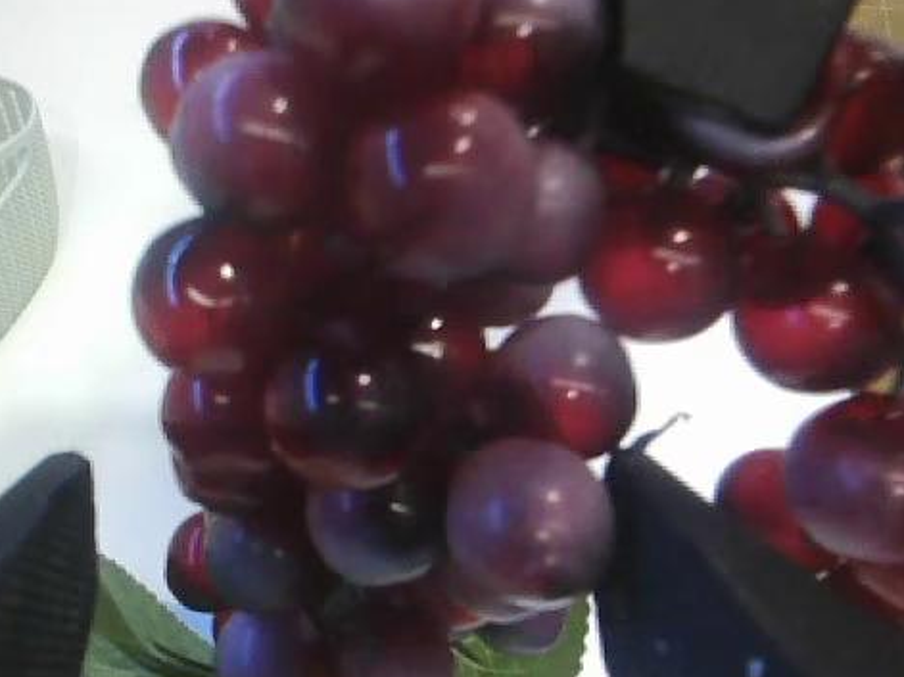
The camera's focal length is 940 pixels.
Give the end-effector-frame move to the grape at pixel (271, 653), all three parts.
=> 0.9cm left, 1.8cm down and 0.5cm back.
